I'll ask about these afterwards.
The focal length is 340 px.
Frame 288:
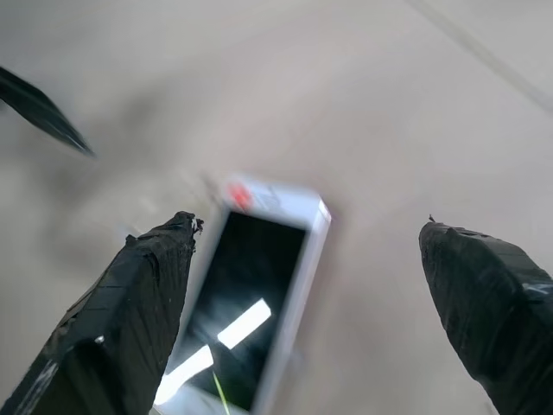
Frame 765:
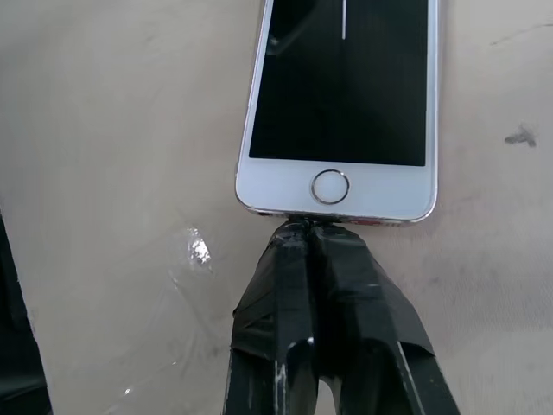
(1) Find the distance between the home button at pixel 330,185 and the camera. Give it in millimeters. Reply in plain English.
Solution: The home button at pixel 330,185 sits 96 millimeters from the camera.
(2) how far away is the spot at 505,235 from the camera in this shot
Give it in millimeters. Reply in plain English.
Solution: The image puts the spot at 505,235 at a depth of 90 millimeters.
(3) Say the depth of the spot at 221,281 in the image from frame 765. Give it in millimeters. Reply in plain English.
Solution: From the lens, the spot at 221,281 in the image from frame 765 is about 105 millimeters away.
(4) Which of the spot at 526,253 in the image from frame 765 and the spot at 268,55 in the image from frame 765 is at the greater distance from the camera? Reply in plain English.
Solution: Of the pair the spot at 526,253 in the image from frame 765 and the spot at 268,55 in the image from frame 765, the one farther out is the spot at 268,55 in the image from frame 765.
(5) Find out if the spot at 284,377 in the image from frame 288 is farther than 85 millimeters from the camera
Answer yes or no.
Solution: Yes
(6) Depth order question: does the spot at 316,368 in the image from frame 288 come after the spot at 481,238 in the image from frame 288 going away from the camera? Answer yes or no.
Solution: Yes
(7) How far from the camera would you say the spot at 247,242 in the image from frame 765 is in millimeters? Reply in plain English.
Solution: The estimated depth of the spot at 247,242 in the image from frame 765 from the camera is 105 millimeters.
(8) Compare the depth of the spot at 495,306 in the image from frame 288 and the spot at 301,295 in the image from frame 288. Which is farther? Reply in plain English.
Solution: In terms of distance to the camera, between the spot at 495,306 in the image from frame 288 and the spot at 301,295 in the image from frame 288 the larger belongs to the spot at 301,295 in the image from frame 288.
